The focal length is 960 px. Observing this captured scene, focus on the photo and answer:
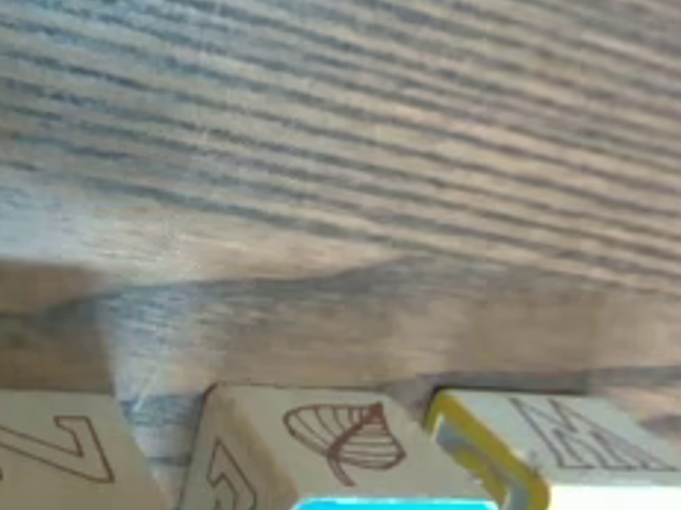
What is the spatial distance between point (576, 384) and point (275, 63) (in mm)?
78

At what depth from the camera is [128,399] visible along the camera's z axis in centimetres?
13.4

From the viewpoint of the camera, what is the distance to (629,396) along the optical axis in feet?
0.575

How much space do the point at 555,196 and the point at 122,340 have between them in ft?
0.224

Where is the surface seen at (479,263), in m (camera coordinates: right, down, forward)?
(0.020, 0.001, 0.152)

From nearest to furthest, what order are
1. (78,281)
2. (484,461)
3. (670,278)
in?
1. (78,281)
2. (484,461)
3. (670,278)

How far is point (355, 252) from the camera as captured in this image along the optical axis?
0.466 ft

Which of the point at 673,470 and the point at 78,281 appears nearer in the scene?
the point at 78,281

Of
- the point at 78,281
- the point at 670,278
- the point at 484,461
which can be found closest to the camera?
the point at 78,281

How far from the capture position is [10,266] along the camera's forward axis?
0.119 metres

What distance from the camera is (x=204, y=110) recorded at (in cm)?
12.4

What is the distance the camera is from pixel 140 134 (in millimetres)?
122

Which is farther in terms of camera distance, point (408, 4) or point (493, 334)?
point (493, 334)

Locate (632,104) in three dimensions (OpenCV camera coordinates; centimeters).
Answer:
(4.1, -2.2, 15.4)

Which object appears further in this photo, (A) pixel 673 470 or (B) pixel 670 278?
(B) pixel 670 278

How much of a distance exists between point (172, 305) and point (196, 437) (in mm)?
22

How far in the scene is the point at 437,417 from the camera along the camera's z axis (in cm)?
15.6

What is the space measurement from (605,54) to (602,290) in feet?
0.124

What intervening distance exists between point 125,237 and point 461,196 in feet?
0.165

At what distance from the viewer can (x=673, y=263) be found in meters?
0.169

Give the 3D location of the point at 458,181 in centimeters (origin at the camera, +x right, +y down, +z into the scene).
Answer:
(1.6, -1.1, 14.5)

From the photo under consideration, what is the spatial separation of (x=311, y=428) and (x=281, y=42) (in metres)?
0.052

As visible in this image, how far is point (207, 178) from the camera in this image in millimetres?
128
